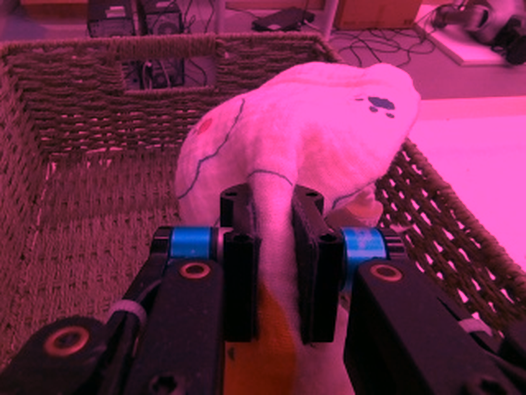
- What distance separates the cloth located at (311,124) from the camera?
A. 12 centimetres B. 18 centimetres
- A
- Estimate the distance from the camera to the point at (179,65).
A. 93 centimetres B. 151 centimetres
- B
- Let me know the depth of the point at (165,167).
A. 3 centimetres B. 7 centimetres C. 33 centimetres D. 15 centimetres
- C
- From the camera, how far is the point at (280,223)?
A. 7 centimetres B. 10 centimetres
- B
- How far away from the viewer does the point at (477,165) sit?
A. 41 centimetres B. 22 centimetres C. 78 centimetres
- A
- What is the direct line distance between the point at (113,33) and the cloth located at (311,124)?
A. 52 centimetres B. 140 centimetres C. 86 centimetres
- B
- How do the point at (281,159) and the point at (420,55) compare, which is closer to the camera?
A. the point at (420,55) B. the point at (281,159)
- B
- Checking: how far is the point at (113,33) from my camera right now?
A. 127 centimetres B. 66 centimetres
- A
